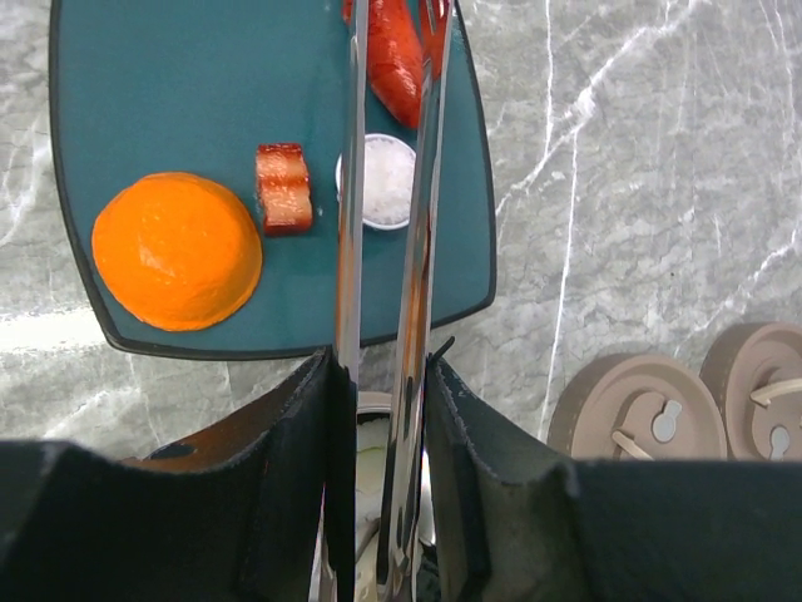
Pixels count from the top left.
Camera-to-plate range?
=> 20.5 centimeters
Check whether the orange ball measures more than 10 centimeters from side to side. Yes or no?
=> No
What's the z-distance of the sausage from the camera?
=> 21.7 centimeters
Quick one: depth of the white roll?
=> 20.9 centimeters
